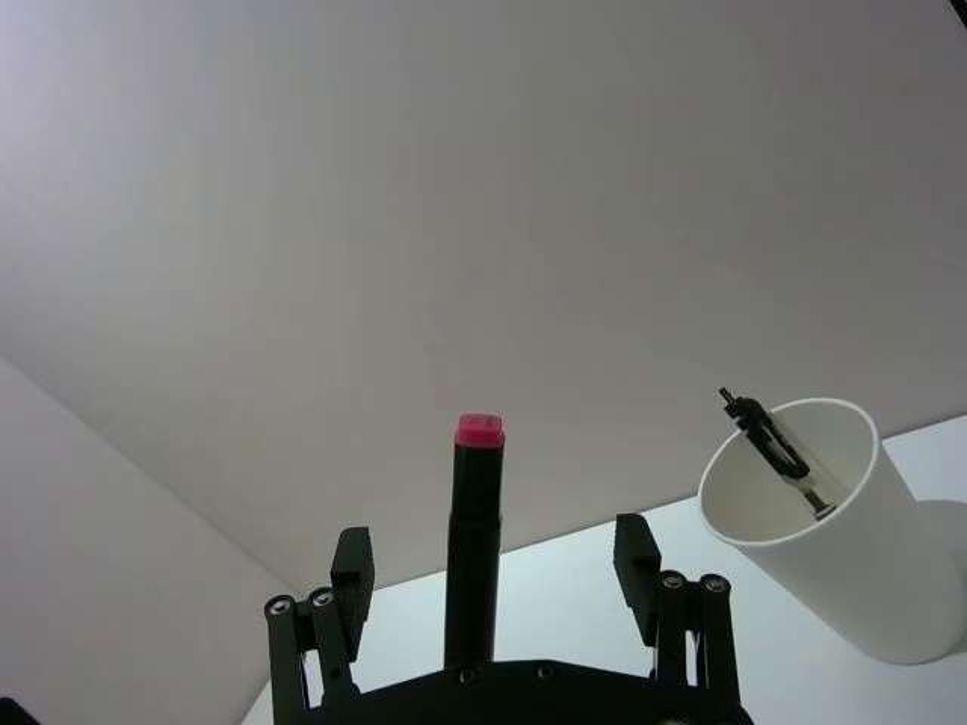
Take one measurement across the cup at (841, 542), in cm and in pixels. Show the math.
Real size ≈ 7.5 cm
Opposite edges: (796, 599), (898, 471)
Apparent size = √((898 − 796)² + (599 − 471)²) = 164 px
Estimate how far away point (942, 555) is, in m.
0.271
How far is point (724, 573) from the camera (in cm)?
41.0
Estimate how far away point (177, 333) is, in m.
0.596
